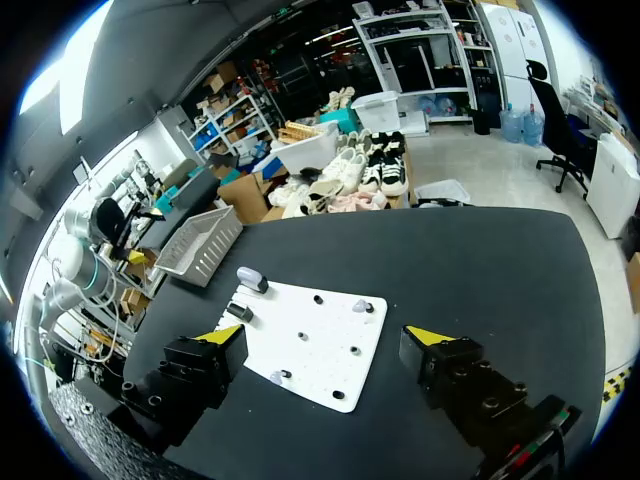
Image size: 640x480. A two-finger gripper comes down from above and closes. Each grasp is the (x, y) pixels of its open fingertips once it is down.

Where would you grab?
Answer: [[238, 325], [247, 305]]

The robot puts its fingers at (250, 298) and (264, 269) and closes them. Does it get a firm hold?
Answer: Yes

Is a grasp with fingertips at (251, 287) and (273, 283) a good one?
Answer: No

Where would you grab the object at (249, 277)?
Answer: [[250, 293], [262, 272]]

